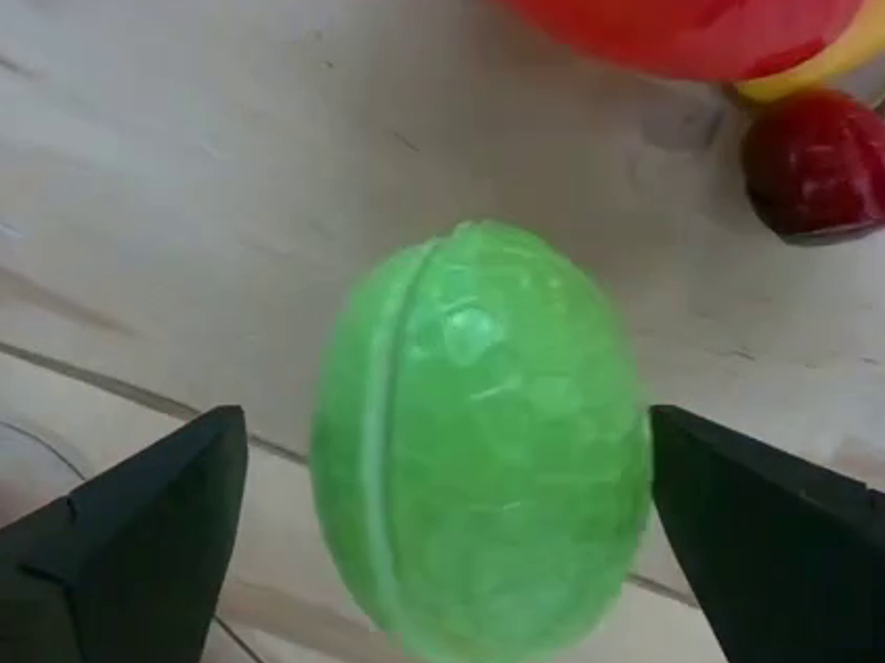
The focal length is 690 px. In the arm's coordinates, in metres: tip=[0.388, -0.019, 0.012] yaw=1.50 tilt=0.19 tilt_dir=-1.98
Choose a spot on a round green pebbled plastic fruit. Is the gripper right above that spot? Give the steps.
Round green pebbled plastic fruit: pixel (481, 454)
Where the gripper would land: (465, 430)
Gap right in the image ≈ 0.003 m
Gap up in the image ≈ 0.008 m (measured in the arm's xy plane; from this camera angle, the point appears below the landing spot)
Image right, in the arm's axes = (cos(yaw), sin(yaw)) = (cos(1.50), sin(1.50)) = (0.071, 0.997)
Image up, in the arm's axes = (-sin(yaw), cos(yaw)) = (-0.997, 0.071)
Move = gap right · image right + gap up · image up = 0.003 · (0.071, 0.997) + 0.008 · (-0.997, 0.071) = (-0.008, 0.004) m
Target = tip + move = (0.388, -0.019) + (-0.008, 0.004) = (0.380, -0.015) m
Length of the move = √((-0.008)² + 0.004²) = 0.009 m
Lined up (within 0.02 m)? 0.009 < 0.02, so yes
